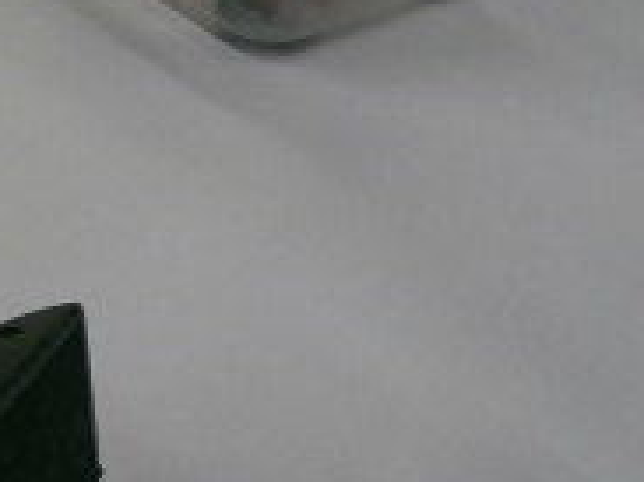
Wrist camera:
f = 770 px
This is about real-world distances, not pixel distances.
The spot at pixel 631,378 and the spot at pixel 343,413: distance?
About 7.5 centimeters.
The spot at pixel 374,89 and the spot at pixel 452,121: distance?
About 2.9 centimeters.
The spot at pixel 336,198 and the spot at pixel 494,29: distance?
About 13.6 centimeters.
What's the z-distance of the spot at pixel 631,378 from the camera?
About 18.7 centimeters.
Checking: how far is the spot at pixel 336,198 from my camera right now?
About 22.2 centimeters.
